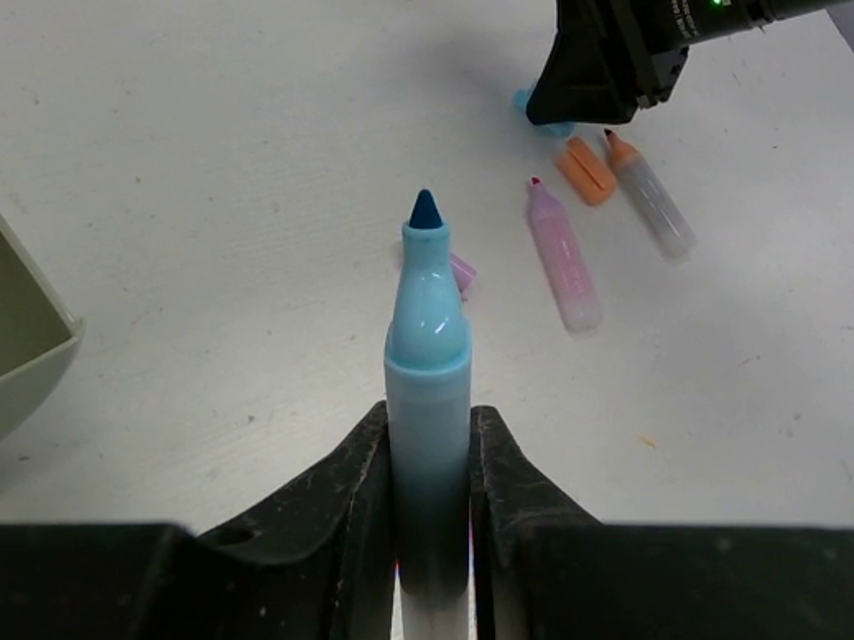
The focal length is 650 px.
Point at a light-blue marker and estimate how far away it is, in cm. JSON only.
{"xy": [428, 339], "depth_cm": 9.9}
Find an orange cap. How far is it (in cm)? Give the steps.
Pixel: (581, 166)
Opposite edges: (564, 148), (608, 197)
Apparent span = sqrt((608 - 564)^2 + (197 - 148)^2) = 66 px
Actual span: about 4.4 cm
Distance = focal length * actual span / apparent span = 650 * 4.4 / 66 = 43.3 cm
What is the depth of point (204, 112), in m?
0.357
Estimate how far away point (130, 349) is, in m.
0.303
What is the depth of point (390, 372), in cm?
10.4
